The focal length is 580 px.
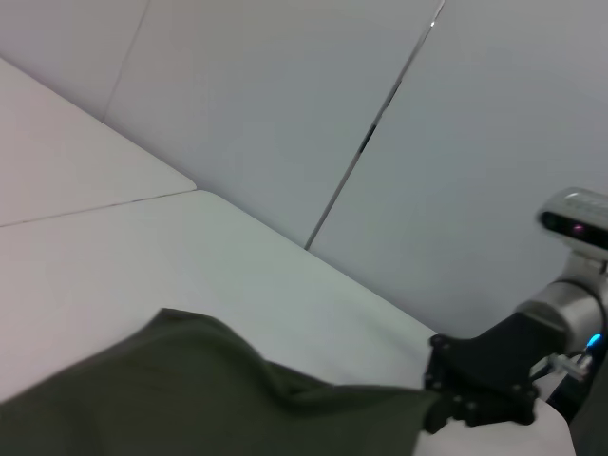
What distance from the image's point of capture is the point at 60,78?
35.96 inches

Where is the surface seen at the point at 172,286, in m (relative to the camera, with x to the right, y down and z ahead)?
(-0.120, 0.053, 0.556)

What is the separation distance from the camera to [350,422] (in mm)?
440

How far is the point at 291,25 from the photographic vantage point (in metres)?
0.784

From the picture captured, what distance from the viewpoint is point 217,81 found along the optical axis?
32.78 inches

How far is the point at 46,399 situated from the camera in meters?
0.350

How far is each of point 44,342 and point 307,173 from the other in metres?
0.482

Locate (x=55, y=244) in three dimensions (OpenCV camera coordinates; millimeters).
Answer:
(-217, 12, 524)

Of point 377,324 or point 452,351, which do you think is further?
point 377,324

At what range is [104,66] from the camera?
884mm

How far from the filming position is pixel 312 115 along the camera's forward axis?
2.623ft

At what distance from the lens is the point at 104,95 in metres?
0.894

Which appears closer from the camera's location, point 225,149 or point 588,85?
point 588,85

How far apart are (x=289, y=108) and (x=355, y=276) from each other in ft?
0.836

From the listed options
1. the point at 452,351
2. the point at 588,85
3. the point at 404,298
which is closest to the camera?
the point at 452,351

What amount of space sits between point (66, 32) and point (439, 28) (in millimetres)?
557

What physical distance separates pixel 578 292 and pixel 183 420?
367 millimetres

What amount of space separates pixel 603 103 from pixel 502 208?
168 millimetres

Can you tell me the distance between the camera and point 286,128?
81.5 cm

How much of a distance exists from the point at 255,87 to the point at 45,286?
455mm

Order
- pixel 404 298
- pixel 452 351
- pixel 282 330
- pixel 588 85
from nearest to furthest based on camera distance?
pixel 452 351, pixel 282 330, pixel 588 85, pixel 404 298

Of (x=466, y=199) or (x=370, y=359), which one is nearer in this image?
(x=370, y=359)

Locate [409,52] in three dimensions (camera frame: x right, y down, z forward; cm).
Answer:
(14.4, -22.9, 74.5)
